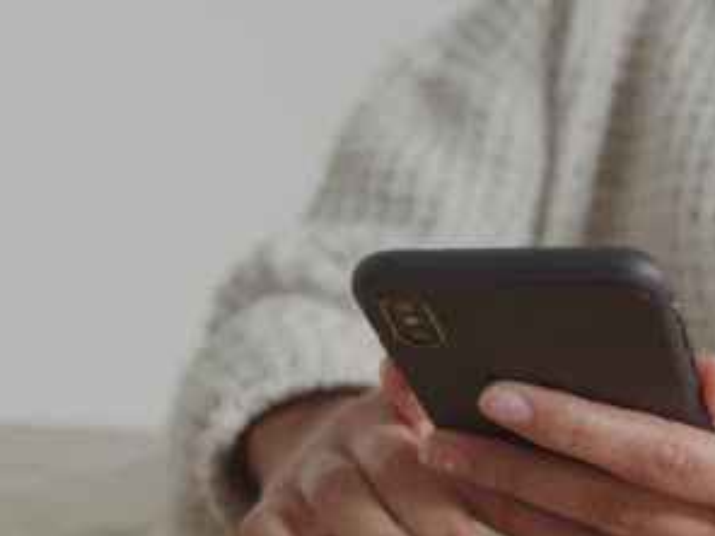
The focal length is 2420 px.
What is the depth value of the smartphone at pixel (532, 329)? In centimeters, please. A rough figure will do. The depth is 56 centimeters.
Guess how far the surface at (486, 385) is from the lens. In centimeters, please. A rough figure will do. Maybe 59 centimeters.
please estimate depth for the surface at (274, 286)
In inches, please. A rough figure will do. The depth is 32 inches.
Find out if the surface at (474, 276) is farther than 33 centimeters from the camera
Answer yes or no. yes
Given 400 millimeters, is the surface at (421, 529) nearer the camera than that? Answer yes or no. no
